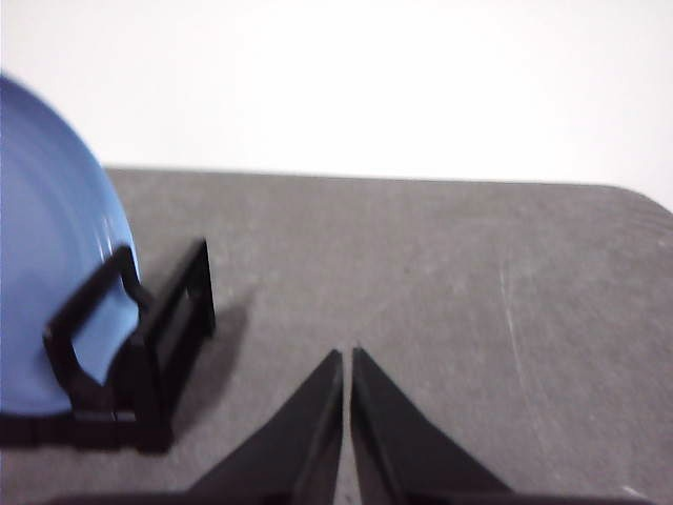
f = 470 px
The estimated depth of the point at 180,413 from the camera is 298 mm.
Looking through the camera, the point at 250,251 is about 496 mm away.
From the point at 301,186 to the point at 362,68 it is 181 mm.
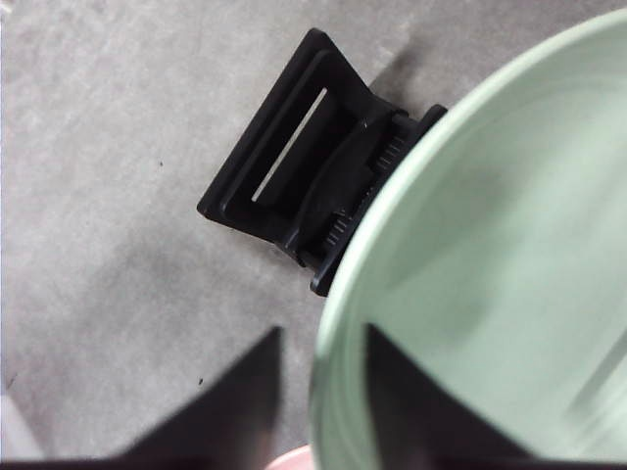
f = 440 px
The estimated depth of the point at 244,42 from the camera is 358 mm.
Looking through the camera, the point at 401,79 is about 291 mm away.
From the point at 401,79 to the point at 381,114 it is 46 mm.
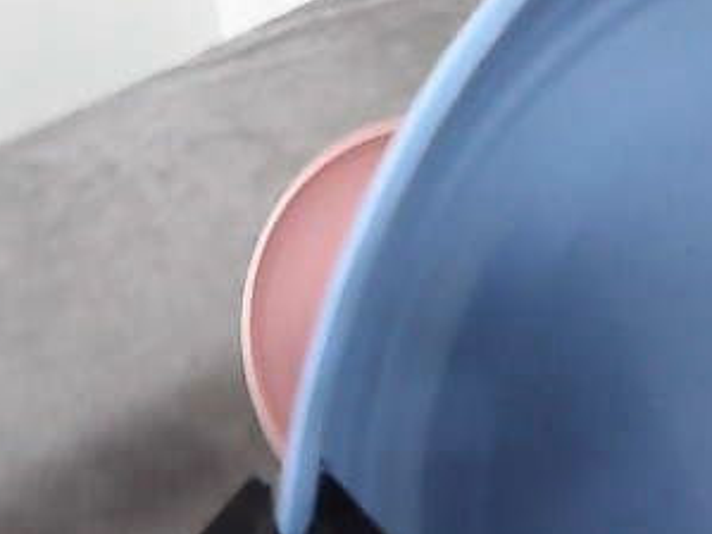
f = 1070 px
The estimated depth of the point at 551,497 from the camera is 158 mm.
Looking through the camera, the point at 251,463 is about 570 mm away.
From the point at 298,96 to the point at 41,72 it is 873 mm.
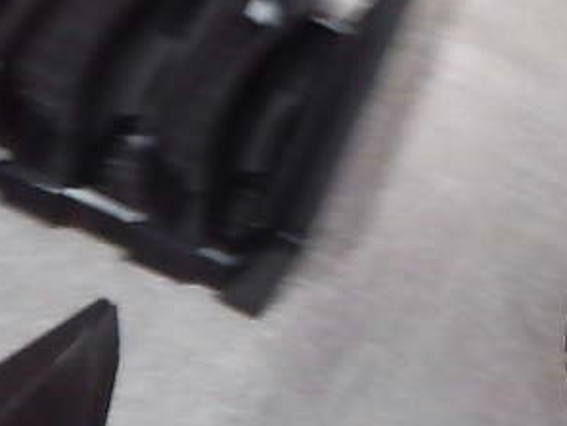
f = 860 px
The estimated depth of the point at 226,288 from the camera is 287 mm.
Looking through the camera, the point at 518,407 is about 308 mm away.
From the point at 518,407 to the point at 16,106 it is 196 mm.
